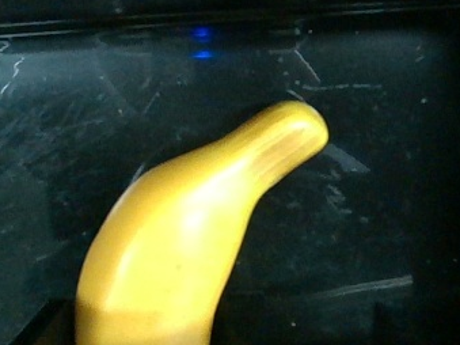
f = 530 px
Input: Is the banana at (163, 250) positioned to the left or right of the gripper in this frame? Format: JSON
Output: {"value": "left"}
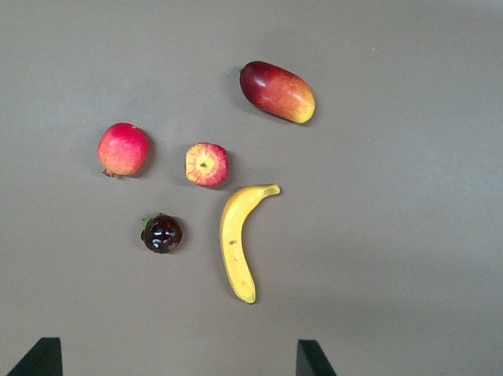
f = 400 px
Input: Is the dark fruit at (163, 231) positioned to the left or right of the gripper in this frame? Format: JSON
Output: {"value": "left"}
